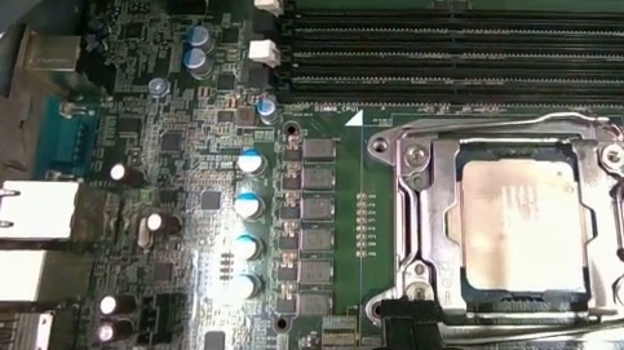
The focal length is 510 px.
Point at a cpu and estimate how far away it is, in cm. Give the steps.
Location: (522, 226)
Edge pixels: (521, 158), (521, 292)
Span in the image = 292 − 158 = 134 px
Actual span ≈ 4.5 cm
Distance from the camera = focal length × actual span / span in the image = 510 × 4.5 / 134 = 17.1 cm
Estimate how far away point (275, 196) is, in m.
0.181
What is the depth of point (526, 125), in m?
0.188
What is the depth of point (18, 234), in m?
0.147
